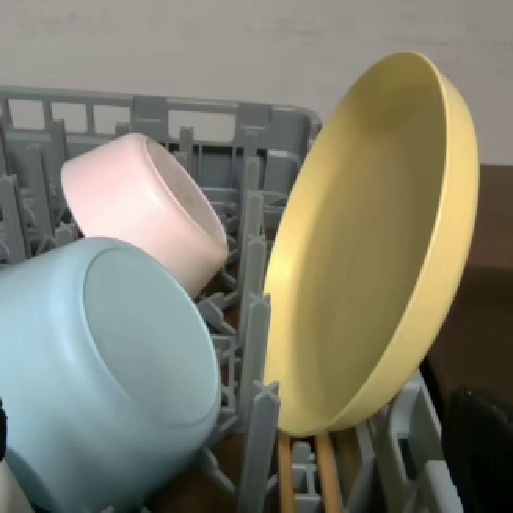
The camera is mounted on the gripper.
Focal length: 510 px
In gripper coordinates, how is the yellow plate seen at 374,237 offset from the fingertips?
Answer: 3.1 inches to the right; 1.8 inches down; 6.4 inches forward
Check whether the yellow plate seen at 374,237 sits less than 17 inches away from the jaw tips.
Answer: yes
